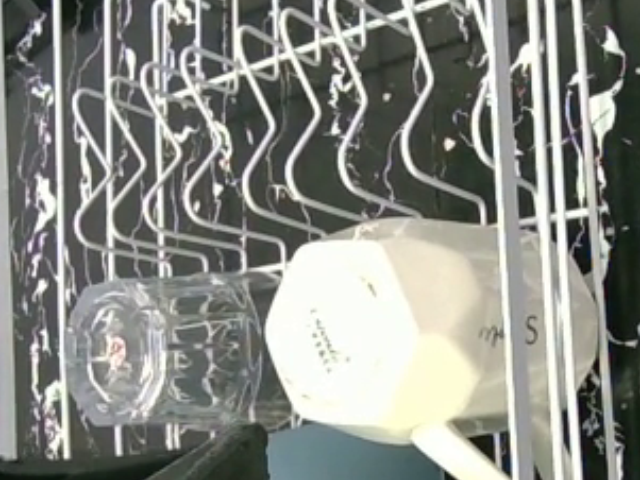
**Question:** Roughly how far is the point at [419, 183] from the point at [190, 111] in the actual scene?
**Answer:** 188 millimetres.

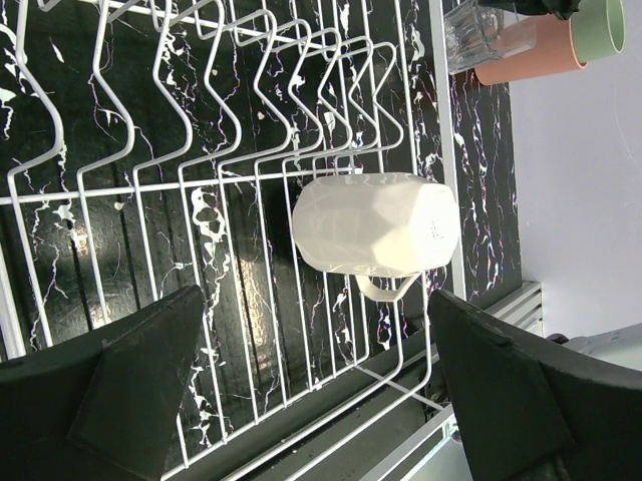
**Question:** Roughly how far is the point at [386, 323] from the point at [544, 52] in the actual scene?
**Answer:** 393 millimetres.

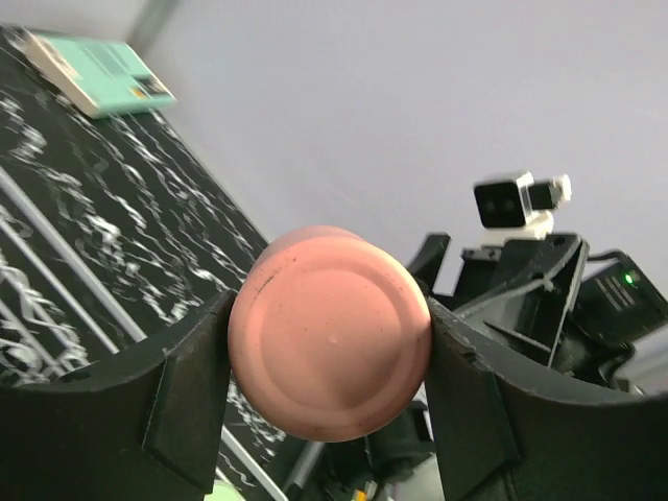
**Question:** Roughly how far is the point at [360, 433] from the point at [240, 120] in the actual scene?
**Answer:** 746 millimetres.

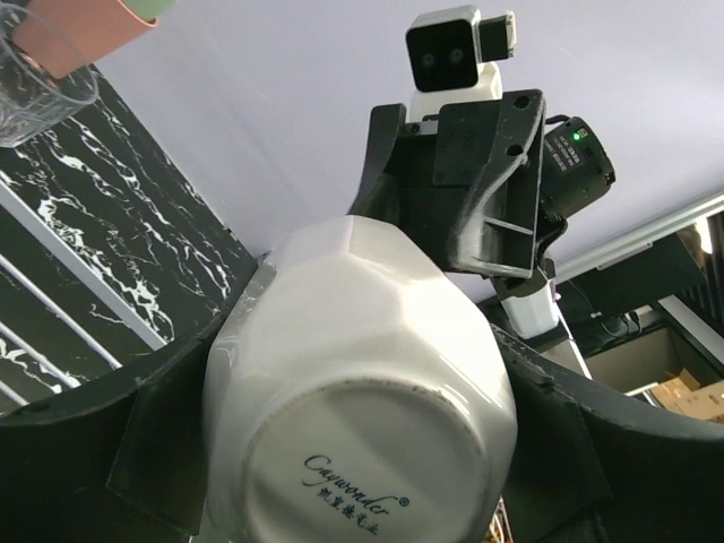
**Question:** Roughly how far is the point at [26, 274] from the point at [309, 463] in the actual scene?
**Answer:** 370 millimetres.

